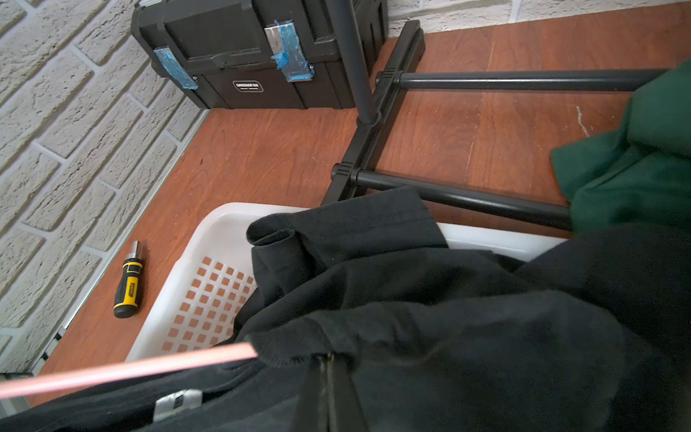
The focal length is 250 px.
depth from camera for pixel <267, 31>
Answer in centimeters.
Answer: 32.0 cm, roughly.
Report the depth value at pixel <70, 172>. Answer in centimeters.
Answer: The depth is 41.5 cm.
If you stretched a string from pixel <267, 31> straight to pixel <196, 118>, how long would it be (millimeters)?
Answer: Estimated: 399 mm.
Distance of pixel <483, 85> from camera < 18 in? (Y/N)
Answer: Y
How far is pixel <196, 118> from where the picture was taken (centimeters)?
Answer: Looks like 61.2 cm.
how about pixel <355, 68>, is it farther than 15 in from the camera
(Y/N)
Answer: N
